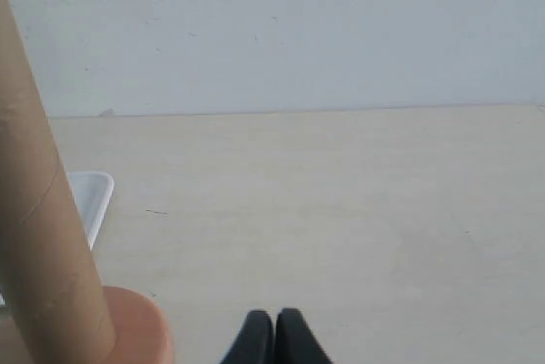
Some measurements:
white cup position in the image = white cup not found
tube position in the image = <29, 196>
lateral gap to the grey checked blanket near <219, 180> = not found
